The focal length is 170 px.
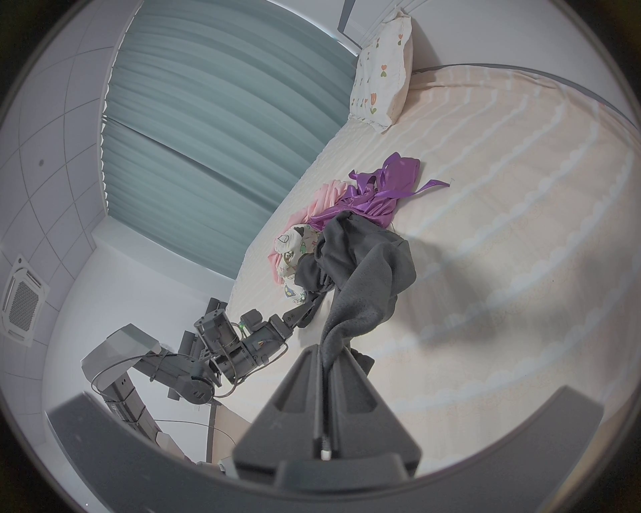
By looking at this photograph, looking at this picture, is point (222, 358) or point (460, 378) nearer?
point (460, 378)

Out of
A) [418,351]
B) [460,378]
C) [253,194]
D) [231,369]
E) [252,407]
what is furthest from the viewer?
[253,194]

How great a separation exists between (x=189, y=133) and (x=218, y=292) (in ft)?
7.711

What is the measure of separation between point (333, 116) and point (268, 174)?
81.1 centimetres

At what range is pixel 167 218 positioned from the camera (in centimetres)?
187.8

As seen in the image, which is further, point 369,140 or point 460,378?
point 369,140

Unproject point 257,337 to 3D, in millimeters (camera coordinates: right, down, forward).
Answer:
(-107, 139, 273)

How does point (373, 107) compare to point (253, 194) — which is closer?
point (373, 107)

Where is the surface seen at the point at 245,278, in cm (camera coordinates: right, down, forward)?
(-56.7, 16.1, 125.3)

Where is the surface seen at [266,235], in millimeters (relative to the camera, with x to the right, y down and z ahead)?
(-404, -162, 1274)

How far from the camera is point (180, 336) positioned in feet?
6.873

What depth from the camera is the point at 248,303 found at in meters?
0.889

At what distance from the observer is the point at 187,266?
8.009 ft

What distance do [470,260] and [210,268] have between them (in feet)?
10.708

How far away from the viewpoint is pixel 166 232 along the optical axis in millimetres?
2063

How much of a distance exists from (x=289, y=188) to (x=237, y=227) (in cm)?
89.2

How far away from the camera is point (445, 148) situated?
0.851ft

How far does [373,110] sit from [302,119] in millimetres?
985

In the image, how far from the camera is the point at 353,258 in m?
0.272

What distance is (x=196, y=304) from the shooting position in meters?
2.458

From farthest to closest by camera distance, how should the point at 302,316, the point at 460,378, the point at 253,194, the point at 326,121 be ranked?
the point at 253,194 → the point at 326,121 → the point at 302,316 → the point at 460,378

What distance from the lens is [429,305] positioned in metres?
0.195

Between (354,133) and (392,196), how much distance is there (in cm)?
66.7
